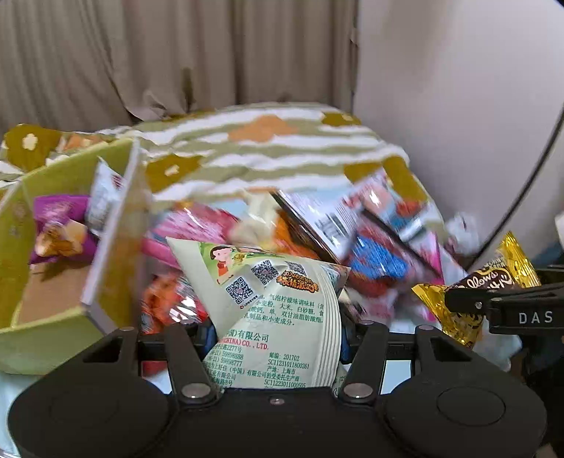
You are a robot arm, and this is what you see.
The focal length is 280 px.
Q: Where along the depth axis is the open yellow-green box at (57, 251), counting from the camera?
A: 288mm
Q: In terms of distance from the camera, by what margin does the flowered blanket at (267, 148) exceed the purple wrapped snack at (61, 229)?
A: 633mm
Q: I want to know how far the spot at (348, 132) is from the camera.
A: 1013mm
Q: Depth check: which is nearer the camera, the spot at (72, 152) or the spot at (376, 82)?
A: the spot at (72, 152)
